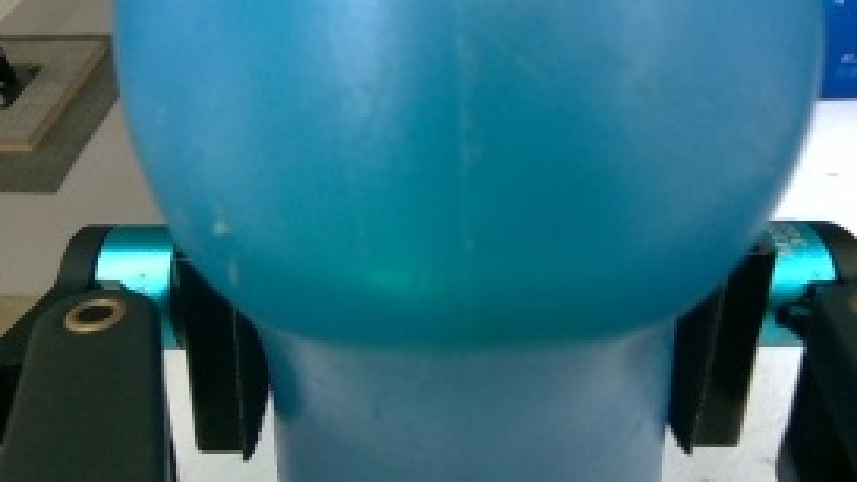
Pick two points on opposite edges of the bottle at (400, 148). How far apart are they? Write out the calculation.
Actual size ≈ 5.4 cm
Opposite edges: (137, 148), (798, 148)
Size in pixels = 798 − 137 = 661 px
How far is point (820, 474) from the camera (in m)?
0.070
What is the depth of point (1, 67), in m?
1.586
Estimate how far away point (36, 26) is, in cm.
191.8
